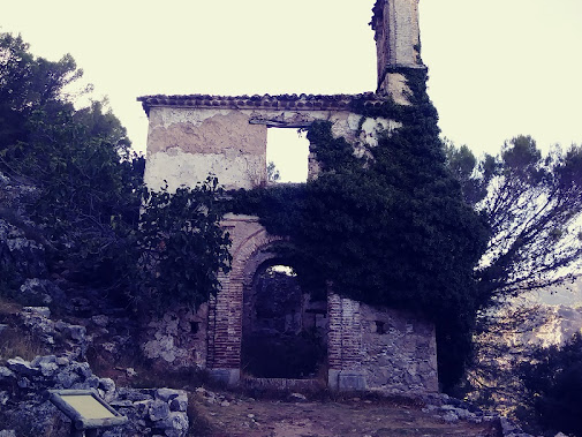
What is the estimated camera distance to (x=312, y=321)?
18.8 m

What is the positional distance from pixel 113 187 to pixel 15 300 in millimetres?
3379

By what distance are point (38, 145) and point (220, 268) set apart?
521 centimetres

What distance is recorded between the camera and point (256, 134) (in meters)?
14.5

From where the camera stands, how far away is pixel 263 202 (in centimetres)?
1391

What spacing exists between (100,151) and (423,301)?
8362 millimetres

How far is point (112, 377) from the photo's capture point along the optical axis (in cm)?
1038

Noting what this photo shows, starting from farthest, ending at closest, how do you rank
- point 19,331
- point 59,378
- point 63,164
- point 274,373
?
point 274,373 > point 63,164 > point 19,331 > point 59,378

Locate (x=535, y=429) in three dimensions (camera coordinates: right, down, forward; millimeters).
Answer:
(5141, 4436, 11339)

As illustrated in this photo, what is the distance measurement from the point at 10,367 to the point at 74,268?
653 cm

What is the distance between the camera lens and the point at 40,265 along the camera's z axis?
1232 cm

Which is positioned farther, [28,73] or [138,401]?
[28,73]

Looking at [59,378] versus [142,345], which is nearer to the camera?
[59,378]

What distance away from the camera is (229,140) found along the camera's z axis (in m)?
14.5

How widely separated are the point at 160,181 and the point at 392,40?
7.65 m

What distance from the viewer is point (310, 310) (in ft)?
60.4

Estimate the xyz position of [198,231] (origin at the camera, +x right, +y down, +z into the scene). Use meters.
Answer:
(-2.17, 0.30, 12.80)

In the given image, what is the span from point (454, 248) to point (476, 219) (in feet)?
3.36

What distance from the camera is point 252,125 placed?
1461 centimetres

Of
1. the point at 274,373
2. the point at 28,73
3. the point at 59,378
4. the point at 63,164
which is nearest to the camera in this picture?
the point at 59,378

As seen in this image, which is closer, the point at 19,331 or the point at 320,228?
the point at 19,331

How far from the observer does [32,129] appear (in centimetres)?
1329

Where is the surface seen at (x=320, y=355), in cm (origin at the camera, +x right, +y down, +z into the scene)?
(87, 397, 1567)
